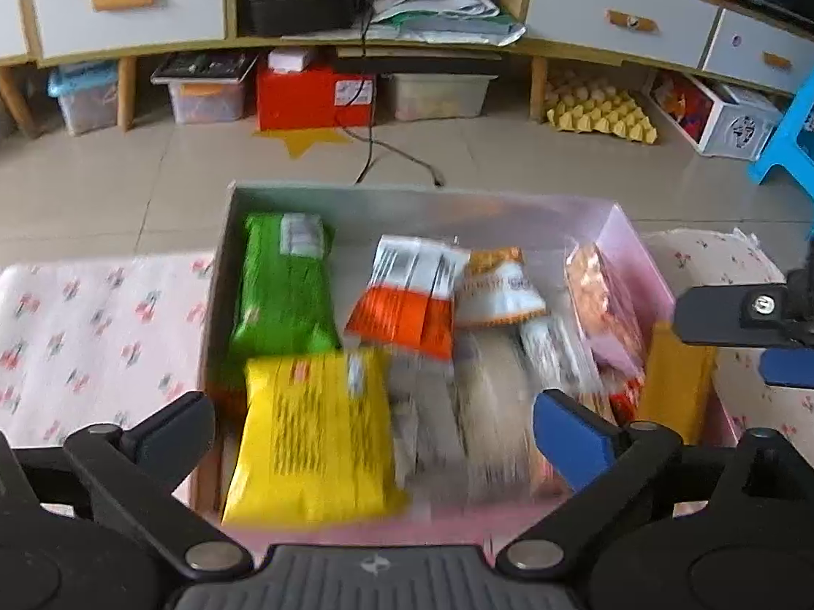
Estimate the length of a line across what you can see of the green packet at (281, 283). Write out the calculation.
True span ≈ 4.3 cm
Opposite edges: (240, 286), (329, 280)
Span in the image = √((329 − 240)² + (286 − 280)²) = 89 px
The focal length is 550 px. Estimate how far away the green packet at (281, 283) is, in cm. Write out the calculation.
Distance from the camera = focal length × true span ÷ span in the image = 550 × 4.3 ÷ 89 = 26.6 cm
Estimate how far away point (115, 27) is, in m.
0.821
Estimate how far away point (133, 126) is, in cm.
101.7
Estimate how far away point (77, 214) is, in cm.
83.2
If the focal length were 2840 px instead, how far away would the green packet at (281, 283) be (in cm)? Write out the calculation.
Distance from the camera = focal length × true span ÷ span in the image = 2840 × 4.3 ÷ 89 = 137.2 cm
